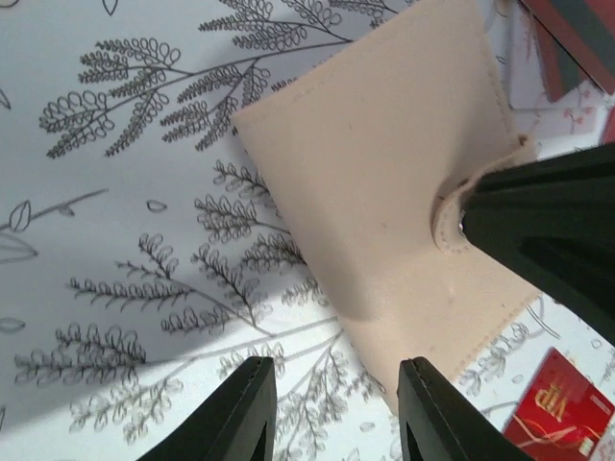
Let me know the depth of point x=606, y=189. The camera is 8.1 centimeters from point x=606, y=189.
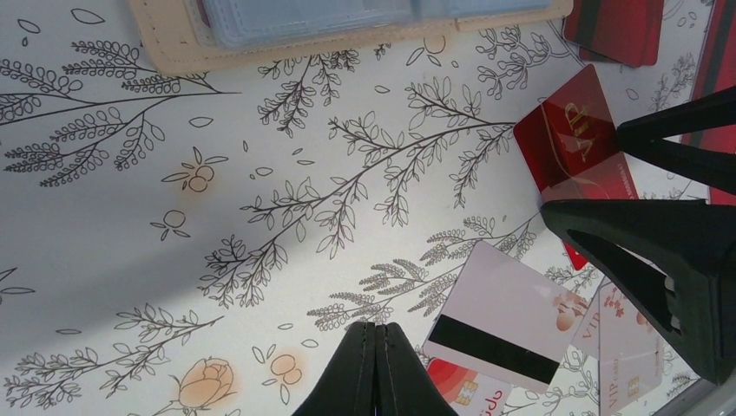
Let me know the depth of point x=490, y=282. The camera is 16.7 centimeters from point x=490, y=282.
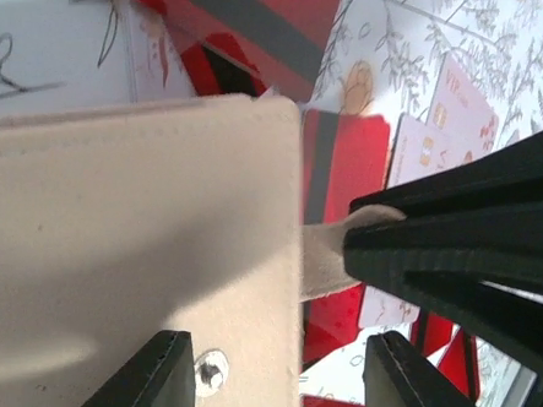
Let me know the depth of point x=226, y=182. The camera is 10.1 centimeters from point x=226, y=182.
